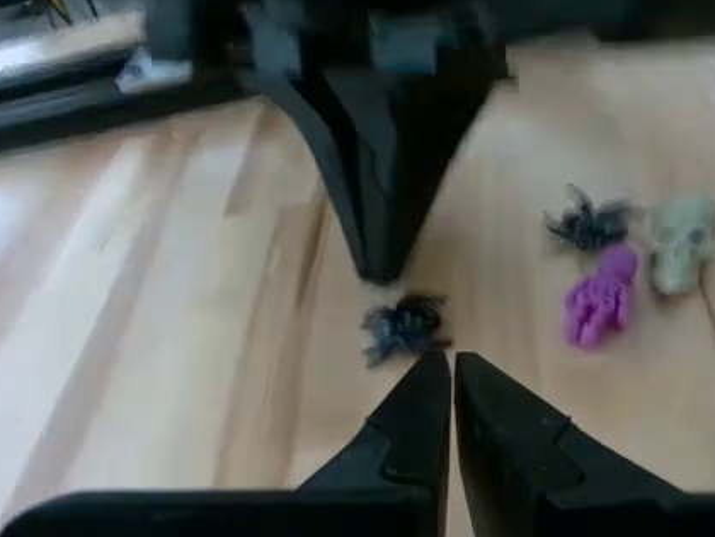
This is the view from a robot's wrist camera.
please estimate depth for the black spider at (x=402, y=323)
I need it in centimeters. 18.1 cm
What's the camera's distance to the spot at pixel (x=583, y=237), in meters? 0.180 m
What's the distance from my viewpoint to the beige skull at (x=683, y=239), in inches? 6.0 in
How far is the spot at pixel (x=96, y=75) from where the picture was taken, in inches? 14.4 in
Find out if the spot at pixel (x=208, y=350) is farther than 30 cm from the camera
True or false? false
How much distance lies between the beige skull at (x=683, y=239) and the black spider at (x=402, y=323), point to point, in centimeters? 8.9 cm
